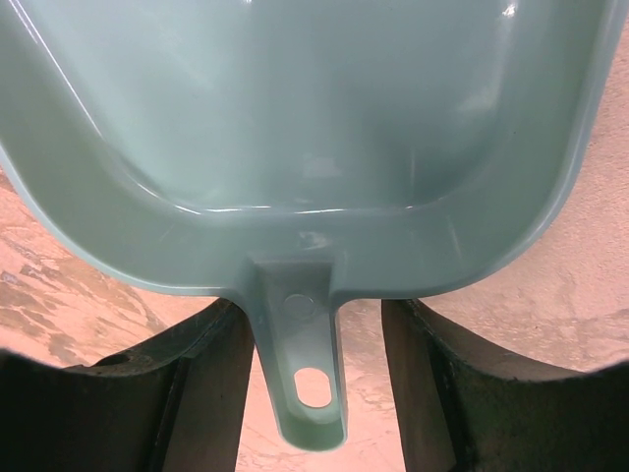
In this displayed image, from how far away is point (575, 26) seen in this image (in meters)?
0.08

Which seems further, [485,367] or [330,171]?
[330,171]

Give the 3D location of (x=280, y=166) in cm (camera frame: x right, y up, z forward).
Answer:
(-1.3, 2.3, 11.8)

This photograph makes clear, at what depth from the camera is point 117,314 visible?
19.0cm

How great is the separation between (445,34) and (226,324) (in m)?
0.09

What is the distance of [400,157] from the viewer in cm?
11.2

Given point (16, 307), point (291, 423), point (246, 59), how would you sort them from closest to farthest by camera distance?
point (246, 59) < point (291, 423) < point (16, 307)

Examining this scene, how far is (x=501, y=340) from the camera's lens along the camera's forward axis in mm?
168

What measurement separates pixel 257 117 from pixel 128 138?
1.62 inches

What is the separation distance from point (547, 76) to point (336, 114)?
0.168ft

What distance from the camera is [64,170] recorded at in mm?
106

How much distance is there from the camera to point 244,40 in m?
0.10

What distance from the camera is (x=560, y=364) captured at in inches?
6.90

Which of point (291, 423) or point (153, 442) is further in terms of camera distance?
point (291, 423)

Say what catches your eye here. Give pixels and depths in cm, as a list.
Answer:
- dustpan [314, 118]: 10.7 cm

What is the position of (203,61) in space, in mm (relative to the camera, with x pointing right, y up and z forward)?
(-31, 47, 100)

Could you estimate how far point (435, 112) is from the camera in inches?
4.03

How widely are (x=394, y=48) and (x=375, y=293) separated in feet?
0.20
